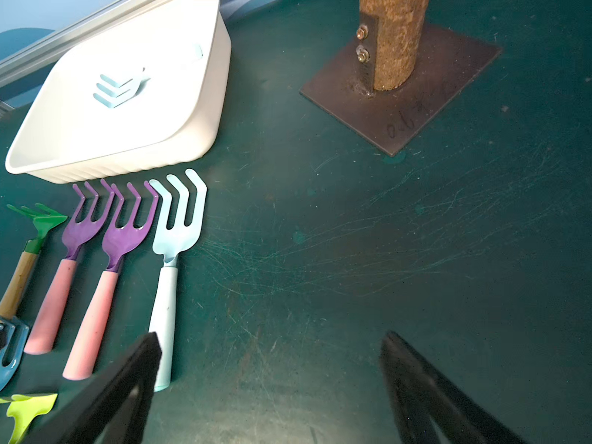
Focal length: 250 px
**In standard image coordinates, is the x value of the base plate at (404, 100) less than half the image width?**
no

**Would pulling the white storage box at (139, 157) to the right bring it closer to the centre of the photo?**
yes

